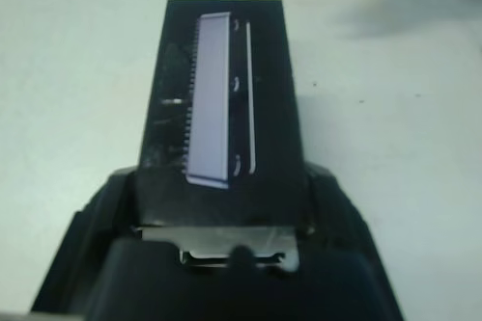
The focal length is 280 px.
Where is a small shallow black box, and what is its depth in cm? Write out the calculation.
Location: (221, 163)
Edge pixels: (148, 112), (297, 112)
Size in pixels = 297 - 148 = 149 px
True size ≈ 5.3 cm
Distance = focal length · true size / size in pixels = 280 · 5.3 / 149 = 10.0 cm
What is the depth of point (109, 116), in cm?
19.2
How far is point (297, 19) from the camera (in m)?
0.209
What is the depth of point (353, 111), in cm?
18.5
